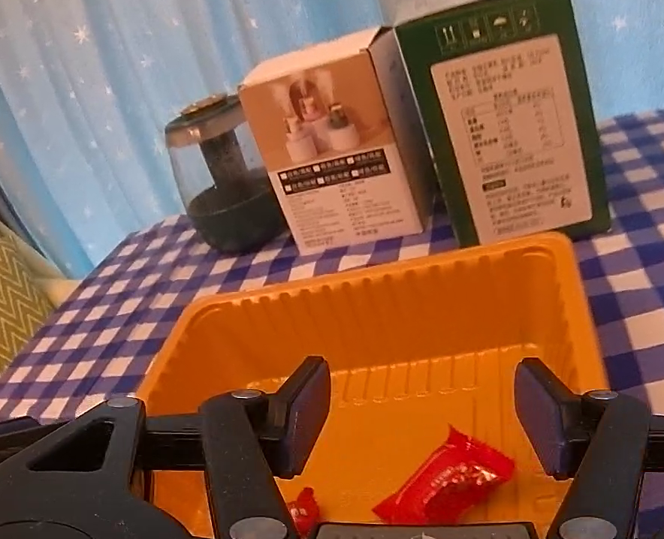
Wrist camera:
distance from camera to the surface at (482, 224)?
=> ~42.9 cm
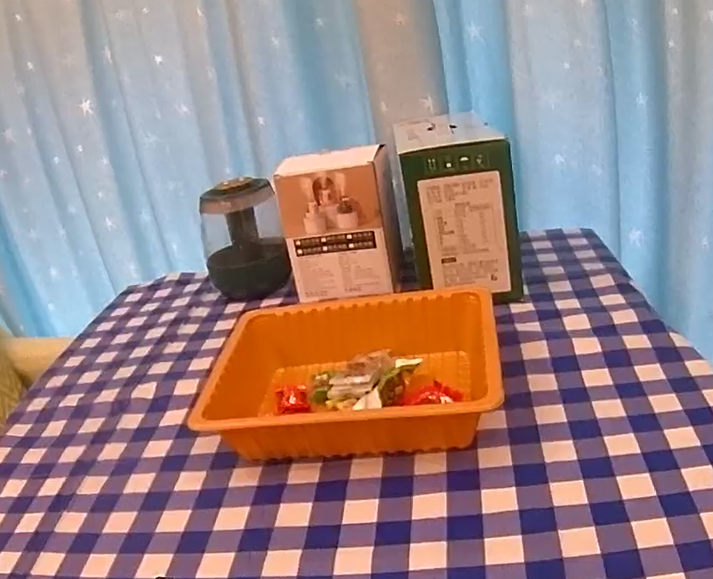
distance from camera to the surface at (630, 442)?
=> ~52.5 cm
